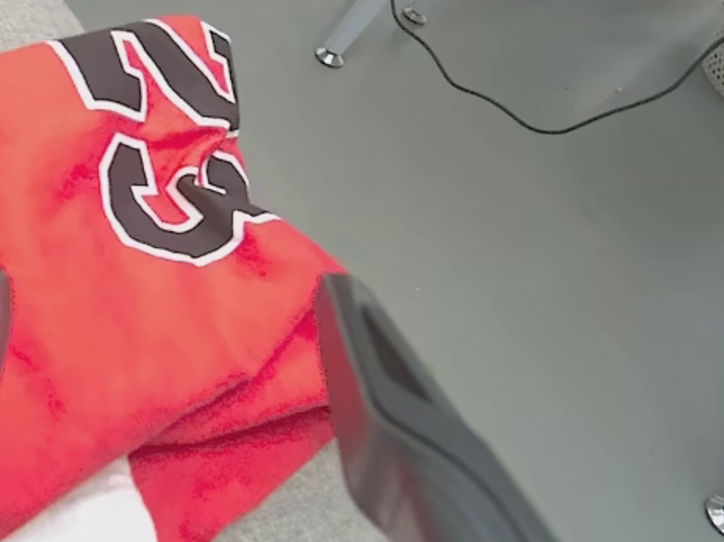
Compute the norm of the vector from the grey floor at pixel x=541, y=289 to the surface at x=377, y=61. [cm] Reply in plain English.

About 44.1 cm.

I want to know how far the grey floor at pixel x=541, y=289 is from the camera. [cm] Reply in plain English.

107.1 cm or so.

Need to know if the surface at x=471, y=116 is further from the camera than the surface at x=121, y=522.

Yep

